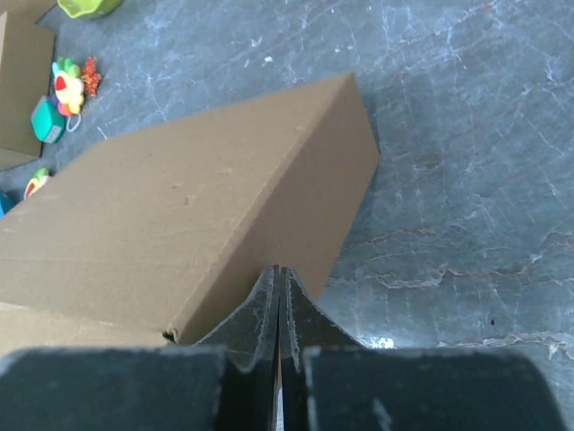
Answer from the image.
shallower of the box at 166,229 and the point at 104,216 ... the box at 166,229
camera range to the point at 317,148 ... 19 cm
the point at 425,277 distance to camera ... 23 cm
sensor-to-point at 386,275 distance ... 25 cm
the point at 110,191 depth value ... 23 cm
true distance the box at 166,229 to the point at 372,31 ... 20 cm
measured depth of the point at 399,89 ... 26 cm
